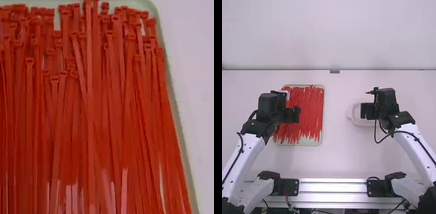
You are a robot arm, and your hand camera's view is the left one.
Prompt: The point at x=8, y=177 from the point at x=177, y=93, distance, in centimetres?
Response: The vector from the point at x=8, y=177 to the point at x=177, y=93 has a length of 21.0 centimetres.

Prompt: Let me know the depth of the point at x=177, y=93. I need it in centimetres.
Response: Seen from the camera, the point at x=177, y=93 lies at a depth of 34.1 centimetres.

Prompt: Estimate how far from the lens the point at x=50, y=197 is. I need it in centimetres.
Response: From the viewpoint of this photo, the point at x=50, y=197 is 26.2 centimetres away.

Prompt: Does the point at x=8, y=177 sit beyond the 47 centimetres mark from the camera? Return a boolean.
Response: false

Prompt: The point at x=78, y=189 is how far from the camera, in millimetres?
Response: The camera sees the point at x=78, y=189 at a depth of 270 millimetres.

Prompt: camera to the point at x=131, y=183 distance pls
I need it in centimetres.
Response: Along the camera's viewing axis, the point at x=131, y=183 is 28.3 centimetres out.

